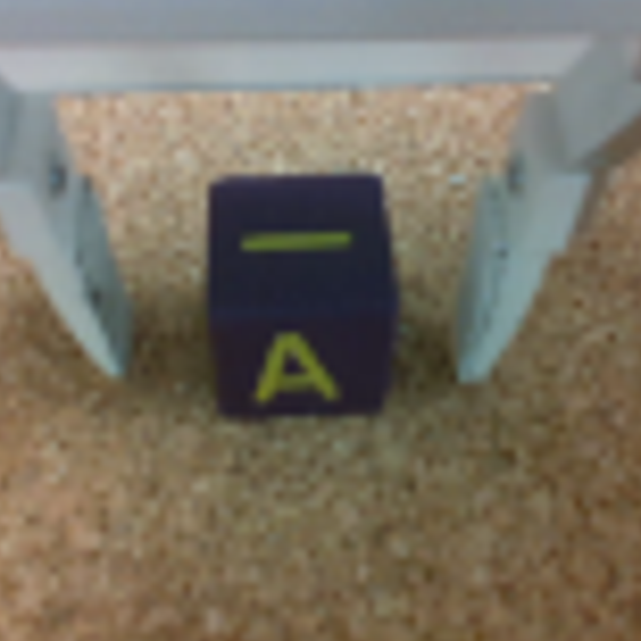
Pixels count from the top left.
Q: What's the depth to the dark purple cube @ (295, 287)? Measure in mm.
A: 160 millimeters
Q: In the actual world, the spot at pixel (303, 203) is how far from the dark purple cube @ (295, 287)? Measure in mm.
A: 15 millimeters
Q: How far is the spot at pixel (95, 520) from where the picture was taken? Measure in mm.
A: 168 millimeters
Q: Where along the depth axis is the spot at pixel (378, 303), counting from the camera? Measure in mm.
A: 152 millimeters
